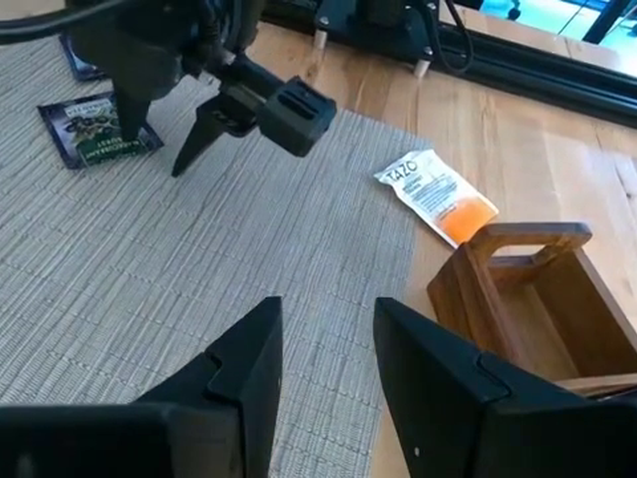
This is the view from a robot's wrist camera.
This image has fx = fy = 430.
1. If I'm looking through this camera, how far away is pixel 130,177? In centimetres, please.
The depth is 28.3 cm.
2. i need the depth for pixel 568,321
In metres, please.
Looks like 0.266 m.
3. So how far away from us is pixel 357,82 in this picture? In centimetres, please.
41.4 cm, roughly.
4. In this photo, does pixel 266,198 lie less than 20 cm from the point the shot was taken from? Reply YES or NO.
NO.
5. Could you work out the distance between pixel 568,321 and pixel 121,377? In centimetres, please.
Straight line: 25.5 cm.
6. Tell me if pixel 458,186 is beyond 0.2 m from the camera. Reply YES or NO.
YES.
